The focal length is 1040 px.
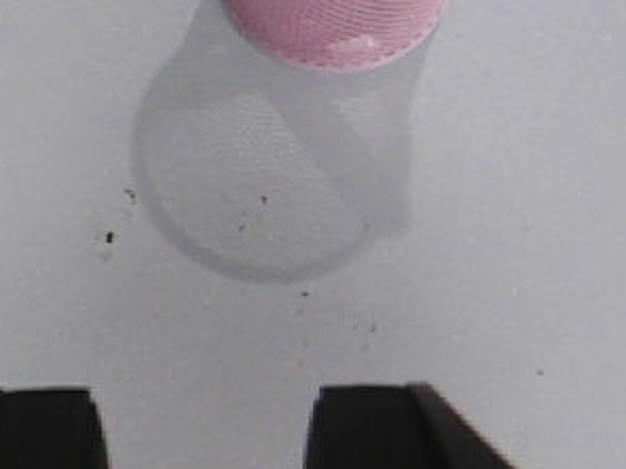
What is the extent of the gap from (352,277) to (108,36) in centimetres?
11.8

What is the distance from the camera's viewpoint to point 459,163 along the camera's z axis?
13.97 inches

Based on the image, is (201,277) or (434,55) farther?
(434,55)

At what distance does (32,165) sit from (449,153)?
140 mm

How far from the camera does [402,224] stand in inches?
13.68

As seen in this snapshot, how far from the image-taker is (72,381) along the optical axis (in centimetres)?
32.4

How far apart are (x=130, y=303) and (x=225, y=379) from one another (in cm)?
3.9

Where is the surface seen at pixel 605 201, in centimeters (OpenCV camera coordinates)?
(9.4, -1.1, 35.6)

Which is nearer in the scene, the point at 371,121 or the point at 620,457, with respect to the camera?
the point at 620,457

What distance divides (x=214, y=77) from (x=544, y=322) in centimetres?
13.4

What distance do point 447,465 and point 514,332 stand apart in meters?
0.248

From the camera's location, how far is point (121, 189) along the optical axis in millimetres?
341

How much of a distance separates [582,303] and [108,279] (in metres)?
0.151

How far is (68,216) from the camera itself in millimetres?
337

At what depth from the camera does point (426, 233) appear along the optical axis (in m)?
0.347

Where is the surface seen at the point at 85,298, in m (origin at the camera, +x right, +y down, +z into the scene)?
(-0.073, 0.021, 0.330)

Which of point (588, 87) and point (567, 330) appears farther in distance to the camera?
point (588, 87)

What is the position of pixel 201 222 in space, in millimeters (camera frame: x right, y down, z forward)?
(-36, -4, 341)

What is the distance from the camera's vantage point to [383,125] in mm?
356

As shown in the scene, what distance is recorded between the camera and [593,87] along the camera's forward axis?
367 mm

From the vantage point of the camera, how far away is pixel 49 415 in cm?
10.6
